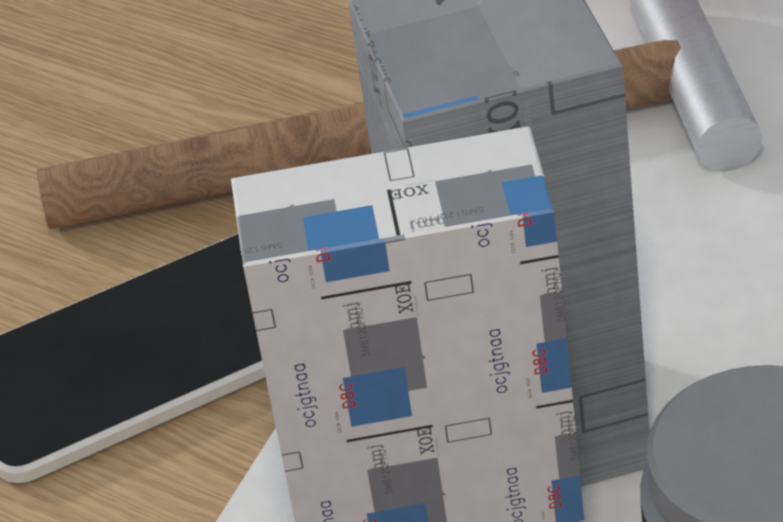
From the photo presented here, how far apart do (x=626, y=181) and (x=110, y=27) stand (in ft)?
1.299

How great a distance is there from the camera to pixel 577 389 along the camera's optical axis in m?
0.905

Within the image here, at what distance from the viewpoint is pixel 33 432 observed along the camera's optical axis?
0.977 meters

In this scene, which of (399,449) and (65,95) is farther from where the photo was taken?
(65,95)

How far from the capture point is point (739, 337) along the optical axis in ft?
3.230

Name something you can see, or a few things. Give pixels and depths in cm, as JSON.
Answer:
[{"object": "phone", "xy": [126, 360], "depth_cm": 100.1}]

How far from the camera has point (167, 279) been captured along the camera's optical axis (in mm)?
1034

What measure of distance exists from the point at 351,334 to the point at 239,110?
0.368 metres

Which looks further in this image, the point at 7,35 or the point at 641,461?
the point at 7,35

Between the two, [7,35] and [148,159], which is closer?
[148,159]

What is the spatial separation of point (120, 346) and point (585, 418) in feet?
0.640

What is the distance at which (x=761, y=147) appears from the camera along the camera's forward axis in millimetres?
1066

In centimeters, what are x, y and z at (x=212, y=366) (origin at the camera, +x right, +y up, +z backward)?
(-6.7, -4.0, -99.3)

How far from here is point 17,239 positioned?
3.540 feet

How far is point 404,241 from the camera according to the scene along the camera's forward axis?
75.3cm

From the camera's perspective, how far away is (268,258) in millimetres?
752

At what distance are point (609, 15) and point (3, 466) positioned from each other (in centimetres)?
34.7

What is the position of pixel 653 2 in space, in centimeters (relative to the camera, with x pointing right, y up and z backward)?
(10.9, 10.8, -110.8)
